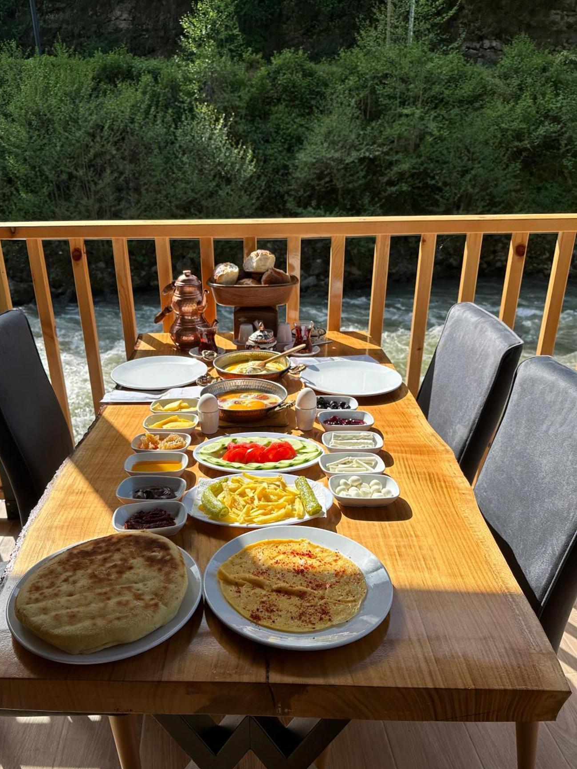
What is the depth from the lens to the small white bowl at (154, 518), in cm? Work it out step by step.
Edge pixels: (112, 518), (187, 518)
True size across the line of sight ≈ 14.6 cm
Size in the image = 187 − 112 = 75 px
Focal length ≈ 640 px
Distance = focal length × true size ÷ size in the image = 640 × 14.6 ÷ 75 = 124.6 cm
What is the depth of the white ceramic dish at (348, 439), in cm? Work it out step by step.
Edge pixels: (321, 440), (383, 441)
True size across the line of sight ≈ 14.5 cm
Size in the image = √((383 − 321)² + (441 − 440)²) = 62 px
Distance = focal length × true size ÷ size in the image = 640 × 14.5 ÷ 62 = 149.7 cm
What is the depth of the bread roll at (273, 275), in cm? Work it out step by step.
Edge pixels: (260, 280), (290, 277)
True size across the line of sight ≈ 10.2 cm
Size in the image = √((290 − 260)² + (280 − 277)²) = 30 px
Distance = focal length × true size ÷ size in the image = 640 × 10.2 ÷ 30 = 217.6 cm
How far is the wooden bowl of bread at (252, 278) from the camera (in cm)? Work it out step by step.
Edge pixels: (208, 281), (298, 281)
True size across the line of sight ≈ 30.6 cm
Size in the image = 298 − 208 = 90 px
Distance = focal length × true size ÷ size in the image = 640 × 30.6 ÷ 90 = 217.6 cm
